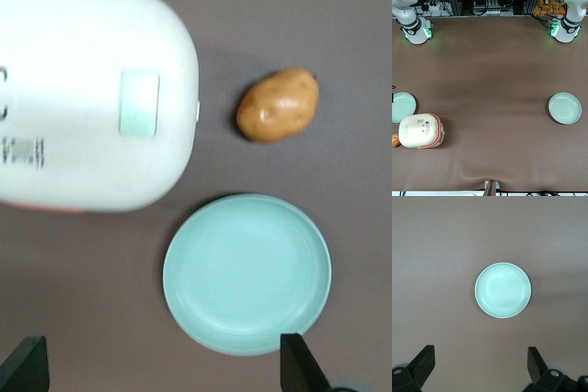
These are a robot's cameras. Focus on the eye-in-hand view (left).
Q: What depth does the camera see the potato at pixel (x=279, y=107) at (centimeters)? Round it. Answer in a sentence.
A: The potato at pixel (x=279, y=107) has a depth from the camera of 40 cm.
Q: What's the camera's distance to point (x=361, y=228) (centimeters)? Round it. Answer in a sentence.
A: Relative to the camera, point (x=361, y=228) sits at a depth of 48 cm.
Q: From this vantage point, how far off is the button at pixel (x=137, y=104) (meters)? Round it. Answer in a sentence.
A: Measured from the camera, the button at pixel (x=137, y=104) is 0.27 m away.
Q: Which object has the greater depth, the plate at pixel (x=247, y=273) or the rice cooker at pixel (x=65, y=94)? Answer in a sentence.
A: Out of the plate at pixel (x=247, y=273) and the rice cooker at pixel (x=65, y=94), the one further from the camera is the plate.
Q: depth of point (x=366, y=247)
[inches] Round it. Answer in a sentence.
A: The camera sees point (x=366, y=247) at a depth of 19 in.
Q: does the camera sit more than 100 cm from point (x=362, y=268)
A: no
